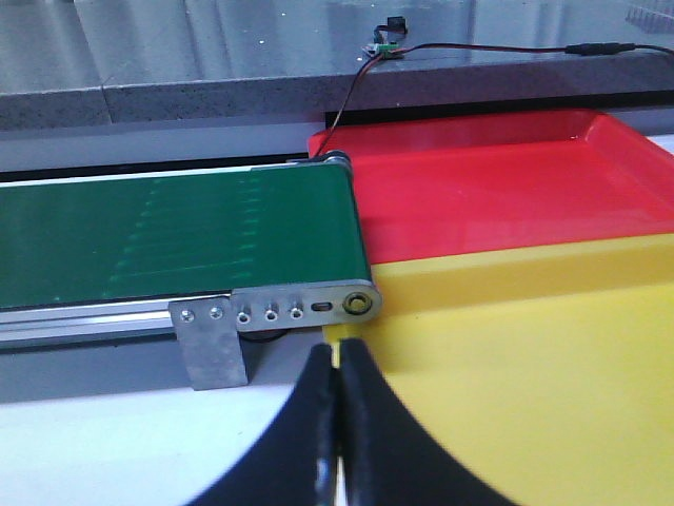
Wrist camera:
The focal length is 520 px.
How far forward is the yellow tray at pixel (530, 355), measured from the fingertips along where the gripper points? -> Something like 17.7 cm.
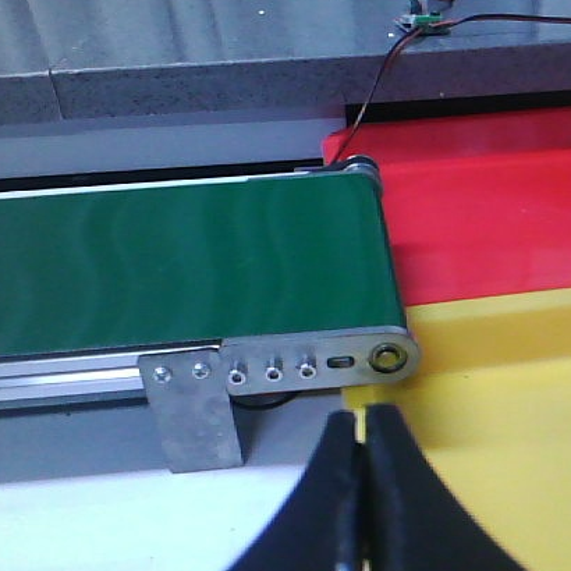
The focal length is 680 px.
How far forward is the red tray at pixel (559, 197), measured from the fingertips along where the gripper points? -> Something like 40.7 cm.
